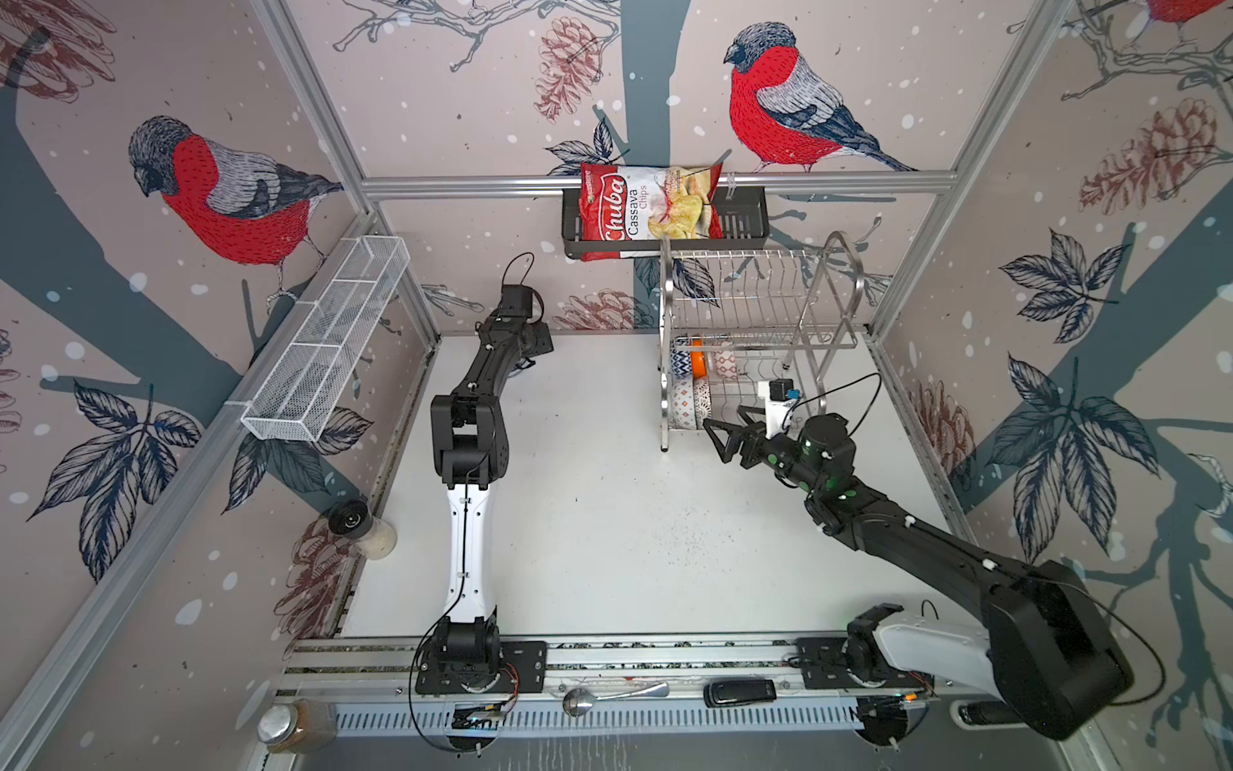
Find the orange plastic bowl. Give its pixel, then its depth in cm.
(699, 367), 101.3 cm
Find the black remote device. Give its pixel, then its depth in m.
(734, 692), 0.683 m
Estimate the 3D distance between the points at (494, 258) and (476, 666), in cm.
84.0
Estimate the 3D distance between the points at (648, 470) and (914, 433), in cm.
63.0
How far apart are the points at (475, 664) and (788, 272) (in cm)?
102.9
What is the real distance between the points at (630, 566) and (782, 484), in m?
0.316
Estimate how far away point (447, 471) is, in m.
0.660
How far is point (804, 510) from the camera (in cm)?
65.7
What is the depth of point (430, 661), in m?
0.745
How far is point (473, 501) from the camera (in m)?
0.661
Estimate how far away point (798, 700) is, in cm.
71.7
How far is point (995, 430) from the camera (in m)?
0.875
